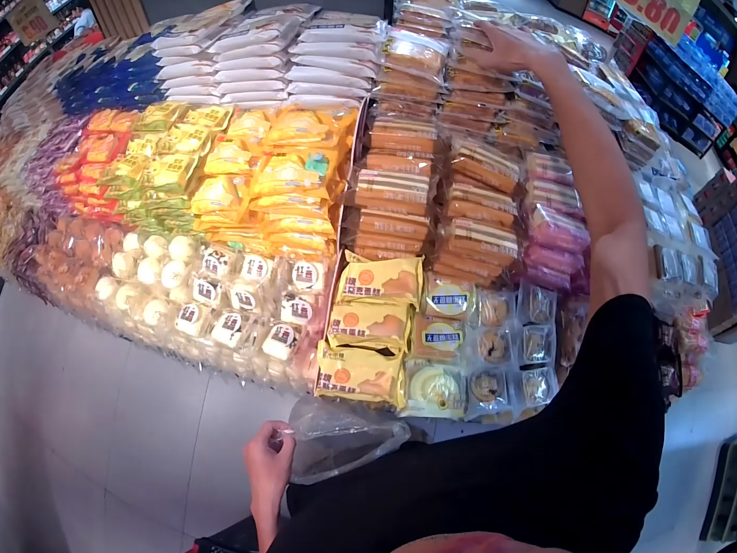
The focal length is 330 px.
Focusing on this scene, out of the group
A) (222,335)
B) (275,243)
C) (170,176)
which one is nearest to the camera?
(170,176)

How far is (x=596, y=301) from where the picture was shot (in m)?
0.266

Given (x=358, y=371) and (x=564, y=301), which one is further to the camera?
(x=564, y=301)

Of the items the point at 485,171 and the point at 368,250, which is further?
the point at 368,250

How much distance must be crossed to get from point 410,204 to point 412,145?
4.77 inches

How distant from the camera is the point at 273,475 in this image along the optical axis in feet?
1.327

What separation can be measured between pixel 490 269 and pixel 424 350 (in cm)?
18.2

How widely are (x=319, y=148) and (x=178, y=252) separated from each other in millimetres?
371

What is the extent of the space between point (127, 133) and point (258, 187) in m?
0.395

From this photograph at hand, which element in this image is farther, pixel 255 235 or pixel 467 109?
pixel 255 235

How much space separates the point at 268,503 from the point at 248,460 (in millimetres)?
79

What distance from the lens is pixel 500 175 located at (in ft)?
1.600

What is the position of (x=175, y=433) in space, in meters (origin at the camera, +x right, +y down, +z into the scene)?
(-1.040, 0.863, 1.397)

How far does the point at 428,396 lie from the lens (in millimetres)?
481

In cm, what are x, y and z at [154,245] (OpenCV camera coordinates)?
(-48.5, -7.2, 62.5)

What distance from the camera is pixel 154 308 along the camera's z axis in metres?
0.546

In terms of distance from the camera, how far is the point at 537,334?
0.535 m

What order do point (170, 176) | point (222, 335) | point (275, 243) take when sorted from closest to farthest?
1. point (170, 176)
2. point (222, 335)
3. point (275, 243)

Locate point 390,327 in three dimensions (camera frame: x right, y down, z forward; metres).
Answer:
(0.037, 0.083, 0.527)

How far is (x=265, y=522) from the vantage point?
0.363 metres

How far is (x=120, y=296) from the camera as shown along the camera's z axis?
0.544 meters

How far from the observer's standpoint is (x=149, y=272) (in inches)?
23.51

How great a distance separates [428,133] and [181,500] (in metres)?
1.932
